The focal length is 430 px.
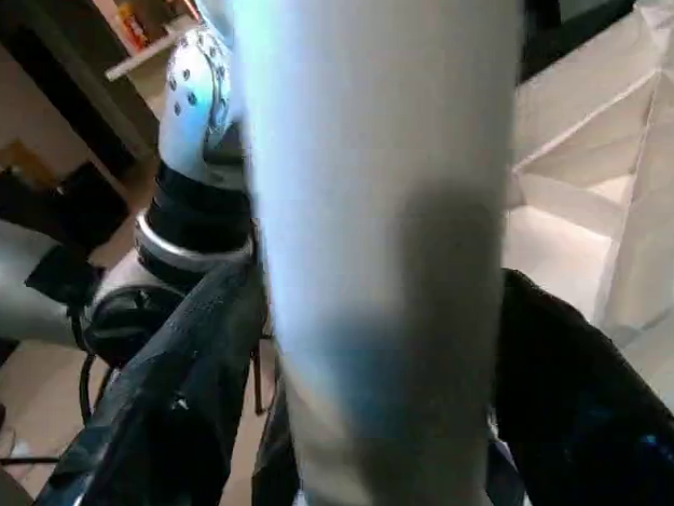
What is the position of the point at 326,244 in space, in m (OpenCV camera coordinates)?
(-0.002, -0.001, 0.063)

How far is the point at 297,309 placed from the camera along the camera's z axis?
70 mm

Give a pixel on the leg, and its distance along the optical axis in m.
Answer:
[381,263], 0.062 m

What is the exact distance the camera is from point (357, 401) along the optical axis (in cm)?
7.2

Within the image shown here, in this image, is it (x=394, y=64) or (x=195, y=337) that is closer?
(x=394, y=64)

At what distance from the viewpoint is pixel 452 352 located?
0.227ft

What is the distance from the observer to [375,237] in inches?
2.41

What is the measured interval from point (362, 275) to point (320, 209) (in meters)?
0.011

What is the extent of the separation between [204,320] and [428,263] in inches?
1.64

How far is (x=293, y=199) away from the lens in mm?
63

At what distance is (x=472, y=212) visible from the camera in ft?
0.202

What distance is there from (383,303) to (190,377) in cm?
3.2

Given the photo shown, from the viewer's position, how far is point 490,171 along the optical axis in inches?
2.40

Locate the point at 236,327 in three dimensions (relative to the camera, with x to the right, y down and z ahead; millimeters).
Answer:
(-19, 14, 81)

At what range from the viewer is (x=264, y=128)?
0.062m

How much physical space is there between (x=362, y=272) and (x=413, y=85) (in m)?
0.026
